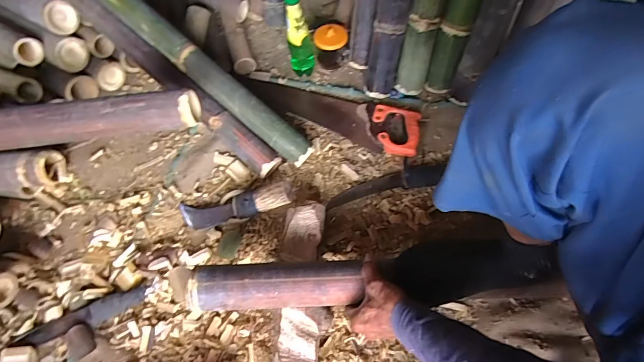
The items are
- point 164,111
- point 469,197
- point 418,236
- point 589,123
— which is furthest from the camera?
point 418,236

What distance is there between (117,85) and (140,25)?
232 millimetres

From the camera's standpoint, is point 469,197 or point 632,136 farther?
point 469,197

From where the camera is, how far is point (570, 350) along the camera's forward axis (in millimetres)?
589

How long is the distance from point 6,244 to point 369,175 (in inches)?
28.90

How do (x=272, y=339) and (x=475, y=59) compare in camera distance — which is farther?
(x=475, y=59)

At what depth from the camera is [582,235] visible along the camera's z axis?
29.5cm

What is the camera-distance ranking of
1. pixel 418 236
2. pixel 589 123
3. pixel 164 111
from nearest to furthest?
1. pixel 589 123
2. pixel 164 111
3. pixel 418 236

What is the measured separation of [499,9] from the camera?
0.68m

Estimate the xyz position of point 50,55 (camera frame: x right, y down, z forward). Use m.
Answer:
(-0.596, -0.275, 0.800)

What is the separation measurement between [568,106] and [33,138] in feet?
2.32

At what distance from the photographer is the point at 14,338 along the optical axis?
0.64 metres

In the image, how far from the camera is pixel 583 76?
194 mm

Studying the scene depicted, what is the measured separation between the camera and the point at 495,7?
2.251 feet

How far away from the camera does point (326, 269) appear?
58.0 cm

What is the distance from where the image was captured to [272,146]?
0.76 meters

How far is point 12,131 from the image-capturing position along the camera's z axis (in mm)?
574

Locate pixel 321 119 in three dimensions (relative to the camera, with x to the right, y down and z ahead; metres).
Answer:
(-0.001, -0.141, 0.834)

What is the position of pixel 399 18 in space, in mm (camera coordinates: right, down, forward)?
(158, -331, 743)

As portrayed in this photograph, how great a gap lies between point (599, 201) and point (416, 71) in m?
0.61

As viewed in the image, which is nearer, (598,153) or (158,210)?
(598,153)

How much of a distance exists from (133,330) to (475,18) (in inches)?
34.14

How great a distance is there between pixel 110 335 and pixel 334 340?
0.39 meters
